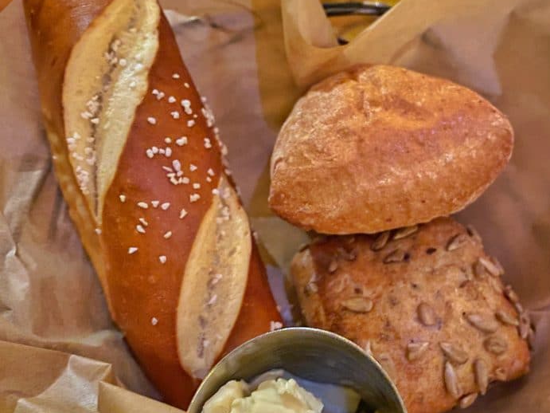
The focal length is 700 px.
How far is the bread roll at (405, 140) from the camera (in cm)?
21.7
